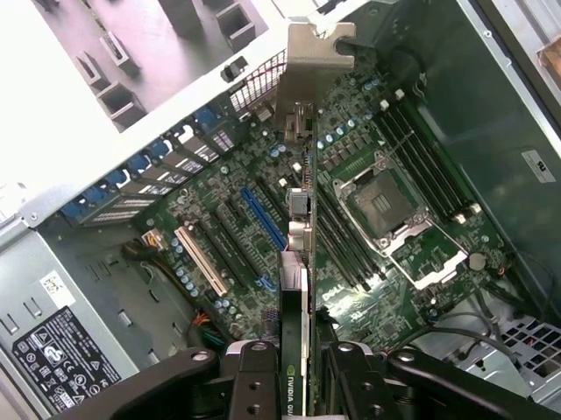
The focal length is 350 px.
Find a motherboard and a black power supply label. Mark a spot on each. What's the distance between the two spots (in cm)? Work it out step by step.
Motherboard: at (408, 241), depth ~ 37.4 cm
Black power supply label: at (68, 369), depth ~ 23.6 cm
Difference across the image ~ 29.6 cm
Depth difference = 37.4 - 23.6 = 13.8 cm
Total distance = sqrt(difference across the image**2 + depth difference**2) = sqrt(29.6**2 + 13.8**2) = 32.7 cm
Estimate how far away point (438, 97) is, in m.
0.335
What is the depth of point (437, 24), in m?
0.265
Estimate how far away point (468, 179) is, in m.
0.374
